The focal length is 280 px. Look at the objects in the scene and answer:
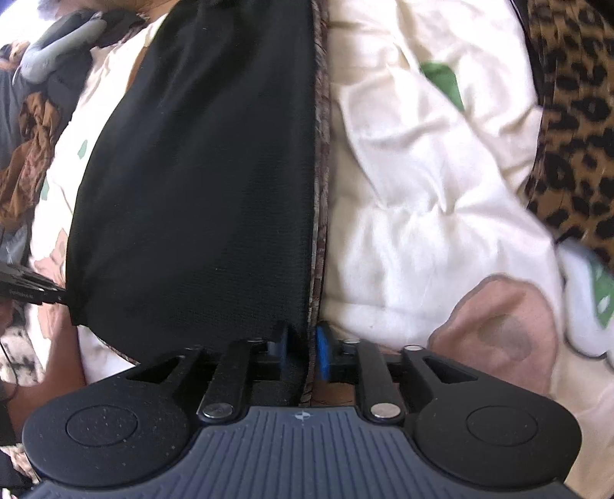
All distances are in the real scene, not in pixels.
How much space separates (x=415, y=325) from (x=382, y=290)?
0.093 feet

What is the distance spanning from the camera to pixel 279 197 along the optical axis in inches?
6.19

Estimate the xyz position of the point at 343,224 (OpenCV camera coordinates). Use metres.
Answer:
(0.025, -0.022, 0.174)

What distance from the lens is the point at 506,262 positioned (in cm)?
12.7

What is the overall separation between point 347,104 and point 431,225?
106mm

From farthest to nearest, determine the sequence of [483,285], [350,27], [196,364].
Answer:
[350,27] → [483,285] → [196,364]

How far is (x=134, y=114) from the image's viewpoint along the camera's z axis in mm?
228

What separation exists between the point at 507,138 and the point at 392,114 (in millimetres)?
84

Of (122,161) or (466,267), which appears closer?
(466,267)

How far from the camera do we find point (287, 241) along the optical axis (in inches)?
6.03

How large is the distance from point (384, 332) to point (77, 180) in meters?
0.497

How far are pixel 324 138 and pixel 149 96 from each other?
0.211 metres

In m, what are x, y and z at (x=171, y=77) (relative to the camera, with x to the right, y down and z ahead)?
(-0.134, -0.185, 0.215)

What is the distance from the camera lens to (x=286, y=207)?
0.509 ft

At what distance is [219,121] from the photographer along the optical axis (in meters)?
0.181

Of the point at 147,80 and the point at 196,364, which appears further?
the point at 147,80

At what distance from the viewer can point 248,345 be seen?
0.289 feet

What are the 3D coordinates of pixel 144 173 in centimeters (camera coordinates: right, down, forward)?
(-13.9, -7.5, 20.6)

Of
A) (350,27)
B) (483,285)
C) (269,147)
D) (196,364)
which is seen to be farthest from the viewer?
(350,27)

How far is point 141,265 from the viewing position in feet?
0.649

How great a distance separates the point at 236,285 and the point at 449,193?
0.140 meters

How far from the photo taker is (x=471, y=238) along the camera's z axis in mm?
141

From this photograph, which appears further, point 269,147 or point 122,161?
point 122,161
